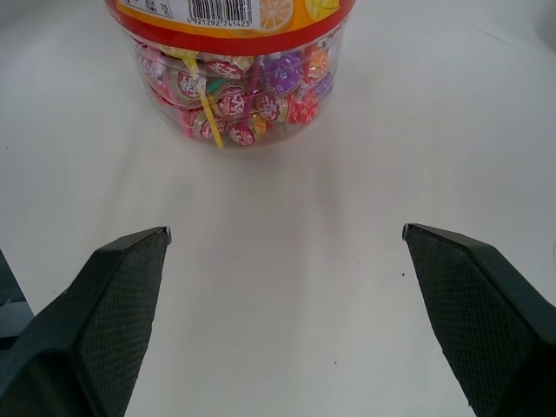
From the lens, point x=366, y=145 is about 20.5 centimetres away.
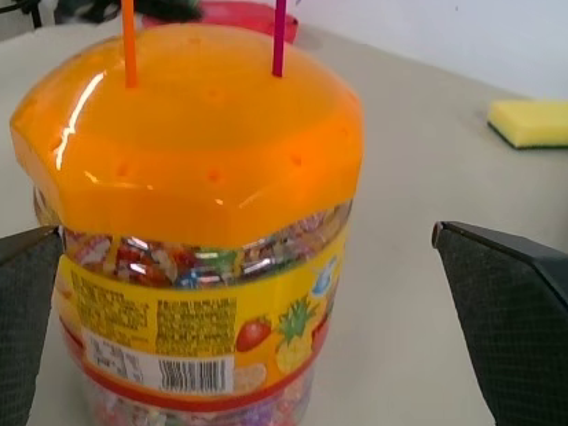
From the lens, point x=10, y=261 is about 7.4 centimetres away.
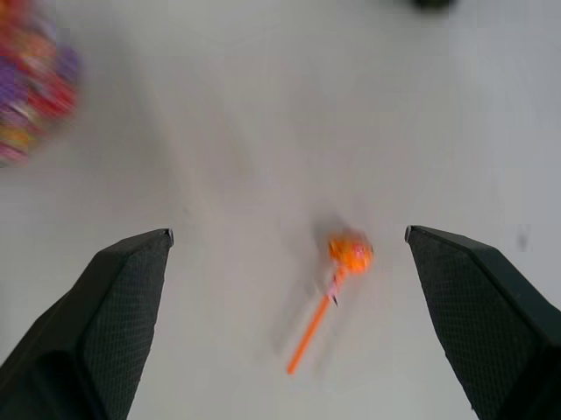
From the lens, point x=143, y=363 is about 7.9 centimetres away.
